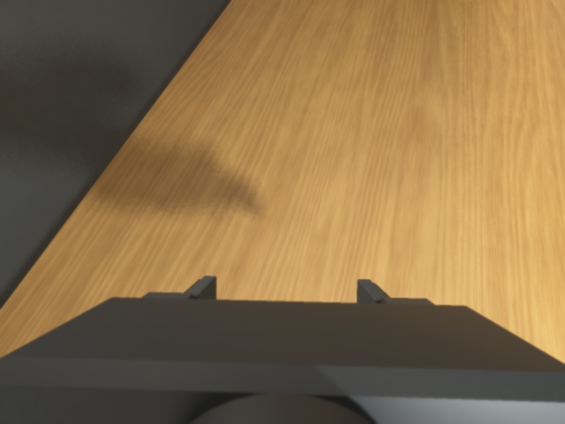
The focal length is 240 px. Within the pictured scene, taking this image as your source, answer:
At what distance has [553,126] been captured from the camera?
30.2 cm

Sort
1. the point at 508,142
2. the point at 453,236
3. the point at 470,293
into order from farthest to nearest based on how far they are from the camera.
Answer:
the point at 508,142, the point at 453,236, the point at 470,293

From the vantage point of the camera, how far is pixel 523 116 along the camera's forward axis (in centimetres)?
31.2

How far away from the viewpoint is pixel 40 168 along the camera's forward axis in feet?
1.222

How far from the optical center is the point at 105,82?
433 millimetres

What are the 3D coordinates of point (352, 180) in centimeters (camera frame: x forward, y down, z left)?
(29.2, -3.8, -8.4)

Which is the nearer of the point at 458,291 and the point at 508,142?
the point at 458,291

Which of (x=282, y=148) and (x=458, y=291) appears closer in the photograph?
(x=458, y=291)

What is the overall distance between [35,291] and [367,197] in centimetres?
38.2

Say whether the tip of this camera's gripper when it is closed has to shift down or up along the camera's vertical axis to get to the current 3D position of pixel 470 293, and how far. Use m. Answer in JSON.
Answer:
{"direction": "down", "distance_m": 0.035}

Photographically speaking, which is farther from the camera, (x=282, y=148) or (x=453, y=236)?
(x=282, y=148)

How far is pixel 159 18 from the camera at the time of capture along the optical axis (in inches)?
19.80

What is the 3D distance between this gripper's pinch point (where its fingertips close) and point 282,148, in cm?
23.1

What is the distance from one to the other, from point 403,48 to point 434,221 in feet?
0.998

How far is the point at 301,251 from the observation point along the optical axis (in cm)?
25.9

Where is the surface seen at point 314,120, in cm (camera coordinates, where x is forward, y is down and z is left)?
(33.8, -12.8, -4.5)

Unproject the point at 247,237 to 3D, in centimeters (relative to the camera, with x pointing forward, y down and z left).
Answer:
(27.1, 2.8, 3.9)

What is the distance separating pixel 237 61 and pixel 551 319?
509 millimetres

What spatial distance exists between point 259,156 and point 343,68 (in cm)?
20.8

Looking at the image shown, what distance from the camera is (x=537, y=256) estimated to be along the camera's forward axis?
0.779 feet

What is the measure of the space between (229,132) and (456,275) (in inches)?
12.52

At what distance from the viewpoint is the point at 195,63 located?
1.370 ft

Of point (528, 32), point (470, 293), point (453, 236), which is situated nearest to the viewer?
point (470, 293)

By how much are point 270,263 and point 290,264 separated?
21 millimetres

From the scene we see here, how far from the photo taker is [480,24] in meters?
0.400

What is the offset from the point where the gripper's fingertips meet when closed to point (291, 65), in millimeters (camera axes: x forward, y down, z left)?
(267, -279, -13)
